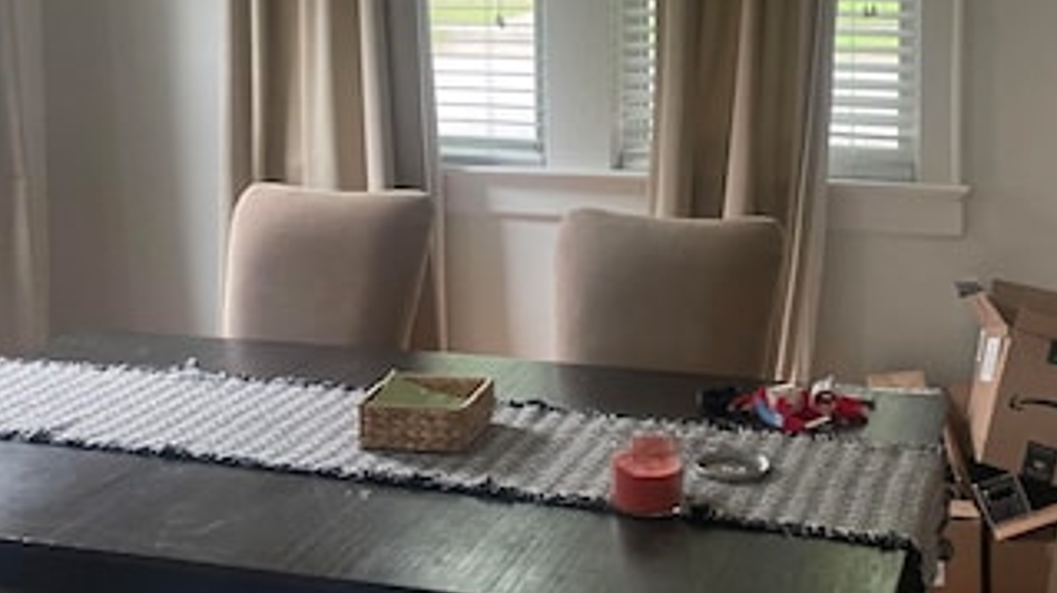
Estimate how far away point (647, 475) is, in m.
2.051
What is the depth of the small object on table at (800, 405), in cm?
242.2
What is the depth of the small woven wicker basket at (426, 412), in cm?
229.1
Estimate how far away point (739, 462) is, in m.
2.201
